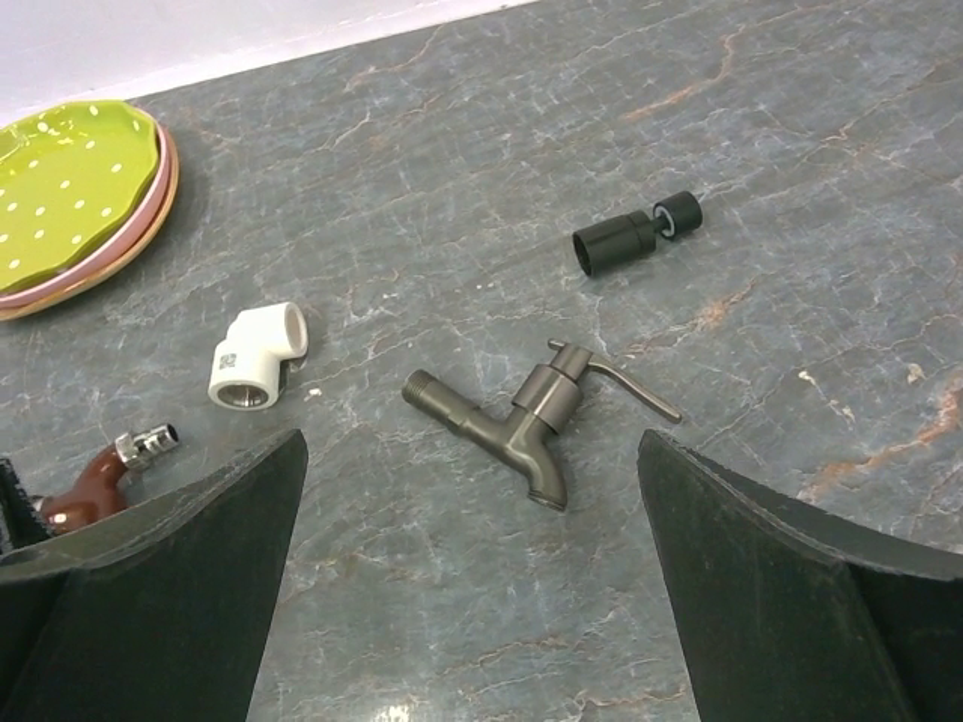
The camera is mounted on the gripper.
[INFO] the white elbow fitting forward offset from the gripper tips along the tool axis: 15cm.
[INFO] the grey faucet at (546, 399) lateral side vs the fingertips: Right.
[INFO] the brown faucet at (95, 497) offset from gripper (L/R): 20cm to the left.
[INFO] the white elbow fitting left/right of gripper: Left.
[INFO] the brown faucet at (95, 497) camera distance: 31cm.
